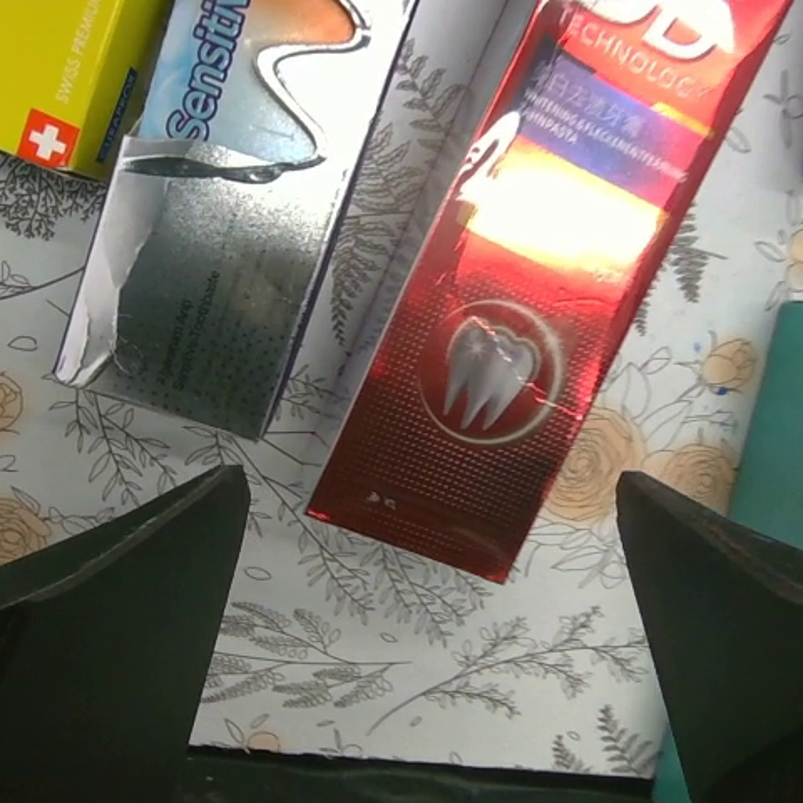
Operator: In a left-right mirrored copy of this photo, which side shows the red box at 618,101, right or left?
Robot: left
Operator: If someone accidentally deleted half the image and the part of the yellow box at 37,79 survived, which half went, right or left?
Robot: right
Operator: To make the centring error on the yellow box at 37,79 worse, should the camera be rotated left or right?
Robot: right
